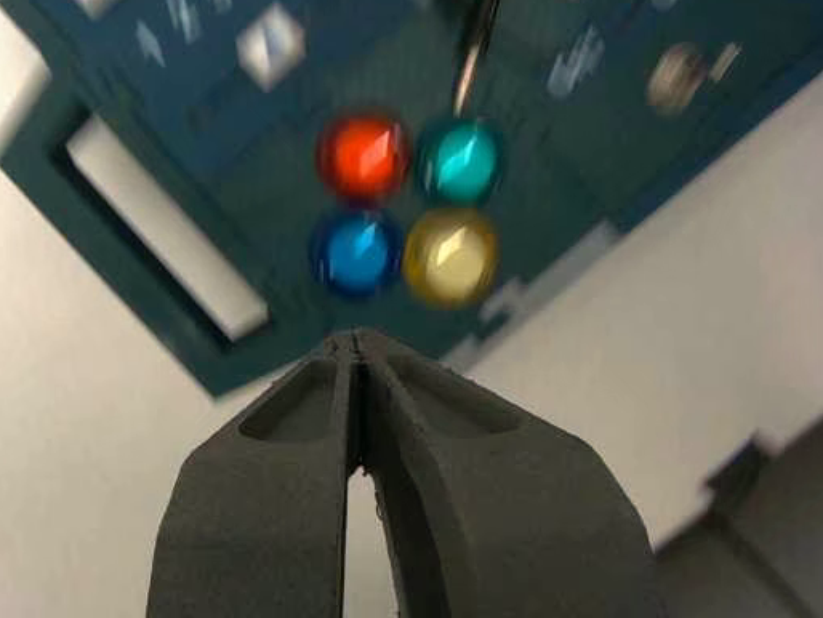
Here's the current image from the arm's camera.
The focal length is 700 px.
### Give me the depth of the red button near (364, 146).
23.2 centimetres

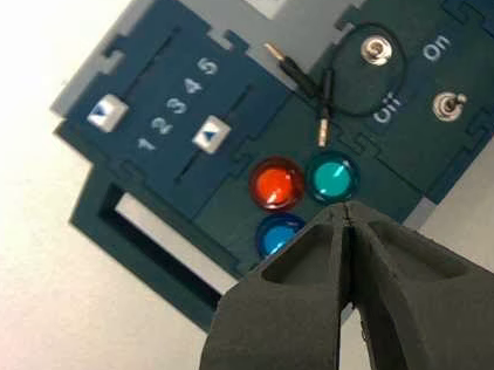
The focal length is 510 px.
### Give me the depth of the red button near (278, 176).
29.8 centimetres

